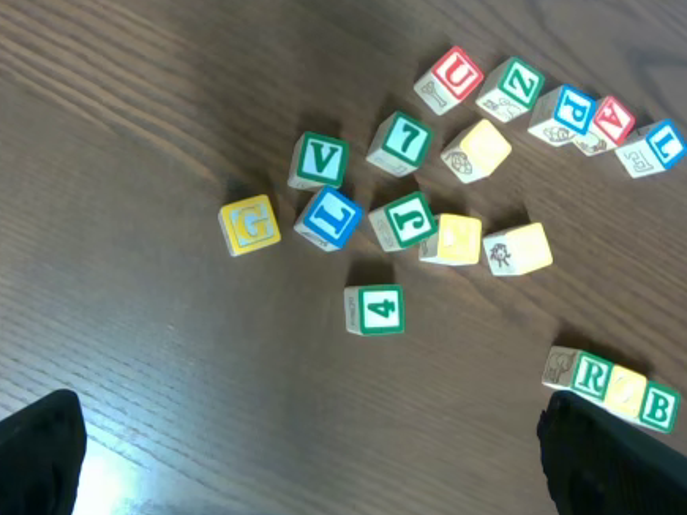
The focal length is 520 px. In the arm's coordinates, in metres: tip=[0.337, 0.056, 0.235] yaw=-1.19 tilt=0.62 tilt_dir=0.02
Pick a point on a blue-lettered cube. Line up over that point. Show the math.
Blue-lettered cube: pixel (327, 223)
Spot straight below the gripper: (214, 335)
Error right in the image ~ 0.066 m
Error up in the image ~ 0.071 m
Image right, in the arm's axes = (cos(yaw), sin(yaw)) = (cos(-1.19), sin(-1.19)) = (0.372, -0.928)
Image up, in the arm's axes = (-sin(yaw), cos(yaw)) = (0.928, 0.372)
Move = error right * image right + error up * image up = 0.066 * (0.372, -0.928) + 0.071 * (0.928, 0.372) = (0.090, -0.035) m
New position = tip + move = (0.337, 0.056) + (0.090, -0.035) = (0.427, 0.021) m
Distance to move = sqrt(0.090**2 + (-0.035)**2) = 0.097 m
Lined up before the move (within 0.02 m)? 0.097 >= 0.02, so no
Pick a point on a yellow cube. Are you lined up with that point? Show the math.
Yellow cube: pixel (247, 217)
Spot straight below the gripper: (214, 335)
Error right in the image ~ 0.015 m
Error up in the image ~ 0.073 m
Image right, in the arm's axes = (cos(yaw), sin(yaw)) = (cos(-1.19), sin(-1.19)) = (0.372, -0.928)
Image up, in the arm's axes = (-sin(yaw), cos(yaw)) = (0.928, 0.372)
Move = error right * image right + error up * image up = 0.015 * (0.372, -0.928) + 0.073 * (0.928, 0.372) = (0.073, 0.013) m
New position = tip + move = (0.337, 0.056) + (0.073, 0.013) = (0.410, 0.069) m
Distance to move = sqrt(0.073**2 + 0.013**2) = 0.074 m
Lined up (within 0.02 m)? 0.074 >= 0.02, so no
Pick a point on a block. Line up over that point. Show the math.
Block: pixel (454, 78)
Spot straight below the gripper: (214, 335)
Error right in the image ~ 0.154 m
Error up in the image ~ 0.175 m
Image right, in the arm's axes = (cos(yaw), sin(yaw)) = (cos(-1.19), sin(-1.19)) = (0.372, -0.928)
Image up, in the arm's axes = (-sin(yaw), cos(yaw)) = (0.928, 0.372)
Move = error right * image right + error up * image up = 0.154 * (0.372, -0.928) + 0.175 * (0.928, 0.372) = (0.220, -0.078) m
New position = tip + move = (0.337, 0.056) + (0.220, -0.078) = (0.557, -0.022) m
Distance to move = sqrt(0.220**2 + (-0.078)**2) = 0.233 m
Lined up before the move (within 0.02 m)? 0.233 >= 0.02, so no
